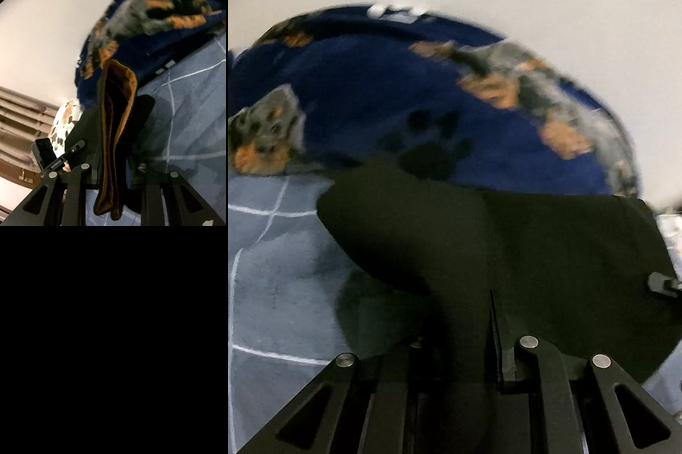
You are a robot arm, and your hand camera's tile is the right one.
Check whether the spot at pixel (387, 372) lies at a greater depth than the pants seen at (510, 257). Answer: No.
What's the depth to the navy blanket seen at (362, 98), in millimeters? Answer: About 175 mm.
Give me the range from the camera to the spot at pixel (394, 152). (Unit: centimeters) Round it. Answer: About 20 cm.
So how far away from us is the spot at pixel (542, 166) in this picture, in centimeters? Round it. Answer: About 25 cm.
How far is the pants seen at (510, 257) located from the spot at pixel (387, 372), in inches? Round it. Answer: About 5 in.
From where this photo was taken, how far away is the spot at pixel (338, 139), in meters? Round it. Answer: About 0.18 m.
